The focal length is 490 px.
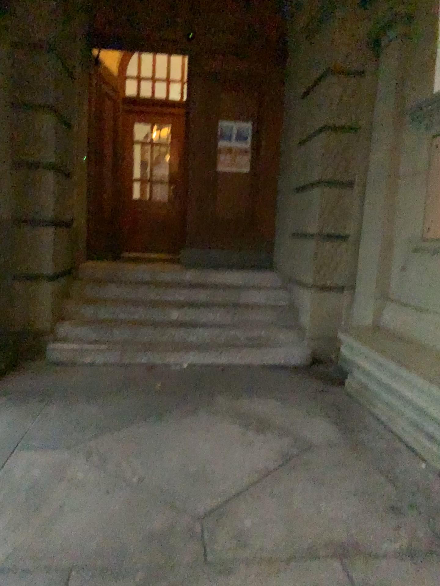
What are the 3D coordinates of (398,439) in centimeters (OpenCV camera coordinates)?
(106, 90, 286)

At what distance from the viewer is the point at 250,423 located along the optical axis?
3.06 m

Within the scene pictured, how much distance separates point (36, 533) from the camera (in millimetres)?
1902

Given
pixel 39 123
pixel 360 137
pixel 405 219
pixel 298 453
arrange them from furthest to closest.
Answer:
pixel 360 137
pixel 39 123
pixel 405 219
pixel 298 453

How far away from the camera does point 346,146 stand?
4.64m

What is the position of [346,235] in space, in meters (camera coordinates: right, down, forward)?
(1.23, -0.49, 4.72)

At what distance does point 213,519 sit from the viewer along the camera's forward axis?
2033 millimetres

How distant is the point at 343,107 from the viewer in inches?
181

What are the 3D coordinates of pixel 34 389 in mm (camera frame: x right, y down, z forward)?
(-1346, 748, 3535)

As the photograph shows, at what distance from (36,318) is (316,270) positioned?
8.93ft

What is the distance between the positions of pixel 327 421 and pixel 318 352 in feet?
5.51

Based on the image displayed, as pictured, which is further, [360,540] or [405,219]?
[405,219]

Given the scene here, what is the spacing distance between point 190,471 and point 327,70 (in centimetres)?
391

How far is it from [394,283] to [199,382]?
1793mm

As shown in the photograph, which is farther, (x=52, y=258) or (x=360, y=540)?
(x=52, y=258)

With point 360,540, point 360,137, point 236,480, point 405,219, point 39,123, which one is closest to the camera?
point 360,540

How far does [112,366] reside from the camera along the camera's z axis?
4133mm

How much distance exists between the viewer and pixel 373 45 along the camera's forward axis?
4.47 meters

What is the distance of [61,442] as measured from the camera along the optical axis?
8.87 ft

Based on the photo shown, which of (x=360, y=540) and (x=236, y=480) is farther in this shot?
(x=236, y=480)

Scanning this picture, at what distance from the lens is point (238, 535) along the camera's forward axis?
1.94 meters

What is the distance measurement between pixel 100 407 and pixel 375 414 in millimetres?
1840

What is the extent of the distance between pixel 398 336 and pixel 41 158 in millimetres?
3389
